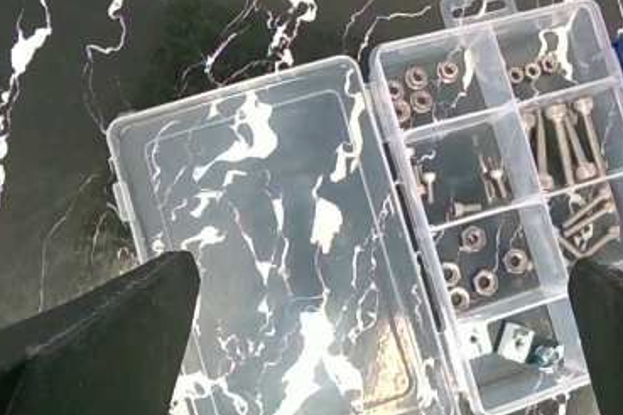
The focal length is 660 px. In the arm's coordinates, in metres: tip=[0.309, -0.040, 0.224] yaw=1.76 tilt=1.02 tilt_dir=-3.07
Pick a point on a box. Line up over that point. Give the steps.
Box: at (343, 331)
Going straight down, the gripper lands at: (314, 280)
Offset right in the image ≈ 0.016 m
Offset up in the image ≈ -0.027 m
Image right, in the arm's axes = (cos(yaw), sin(yaw)) = (cos(1.76), sin(1.76)) = (-0.188, 0.982)
Image up, in the arm's axes = (-sin(yaw), cos(yaw)) = (-0.982, -0.188)
Move = offset right × image right + offset up × image up = 0.016 × (-0.188, 0.982) + (-0.027) × (-0.982, -0.188) = (0.024, 0.021) m
Target = tip + move = (0.309, -0.040) + (0.024, 0.021) = (0.333, -0.019) m
Distance to move = √(0.024² + 0.021²) = 0.032 m
Already lined up (within 0.02 m)? 0.032 ≥ 0.02, so no
